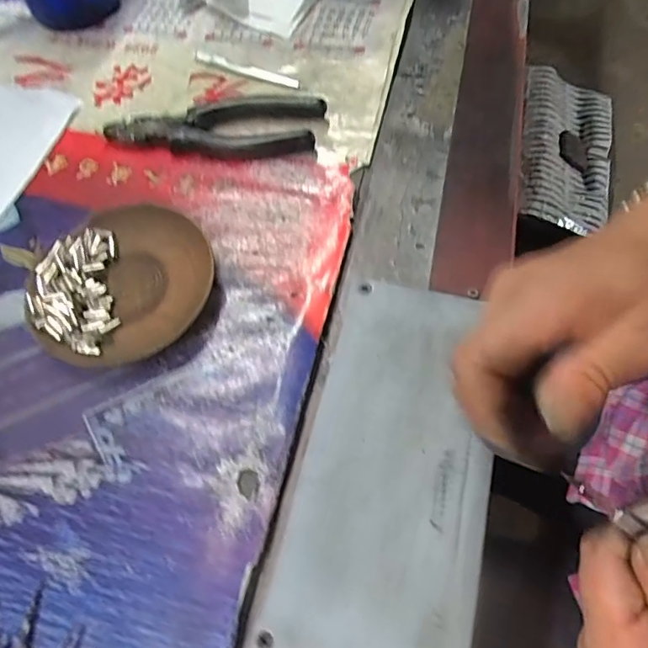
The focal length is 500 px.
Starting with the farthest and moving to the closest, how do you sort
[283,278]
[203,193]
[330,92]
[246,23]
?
1. [246,23]
2. [330,92]
3. [203,193]
4. [283,278]

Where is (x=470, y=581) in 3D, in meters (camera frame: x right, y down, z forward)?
(0.067, 0.119, 0.229)

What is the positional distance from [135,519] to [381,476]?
0.130 m

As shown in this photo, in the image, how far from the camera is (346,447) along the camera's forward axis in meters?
0.262

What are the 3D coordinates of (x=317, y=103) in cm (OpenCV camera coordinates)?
(-0.5, -16.7, 37.6)

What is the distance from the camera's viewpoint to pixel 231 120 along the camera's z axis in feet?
1.245

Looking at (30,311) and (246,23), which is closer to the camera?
(30,311)

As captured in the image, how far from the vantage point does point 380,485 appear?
0.251 m

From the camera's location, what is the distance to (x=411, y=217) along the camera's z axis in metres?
0.339

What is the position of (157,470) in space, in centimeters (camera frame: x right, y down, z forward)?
(-9.0, 8.0, 26.9)

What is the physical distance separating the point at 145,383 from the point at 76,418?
1.67 inches

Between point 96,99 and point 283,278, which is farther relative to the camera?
point 96,99

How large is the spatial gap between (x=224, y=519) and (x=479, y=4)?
47.0 centimetres

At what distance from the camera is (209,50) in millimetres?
430

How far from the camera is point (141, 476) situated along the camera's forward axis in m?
0.269

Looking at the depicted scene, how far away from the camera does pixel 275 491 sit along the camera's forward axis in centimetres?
25.8

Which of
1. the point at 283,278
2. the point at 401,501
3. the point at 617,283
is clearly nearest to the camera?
the point at 617,283

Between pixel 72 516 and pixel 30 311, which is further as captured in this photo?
pixel 30 311

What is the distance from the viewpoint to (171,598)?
23.8 cm

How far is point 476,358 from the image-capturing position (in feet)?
0.620

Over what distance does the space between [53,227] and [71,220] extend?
0.013 metres

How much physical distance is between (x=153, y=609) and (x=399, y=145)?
33.0 centimetres

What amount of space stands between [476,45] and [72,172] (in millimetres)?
349
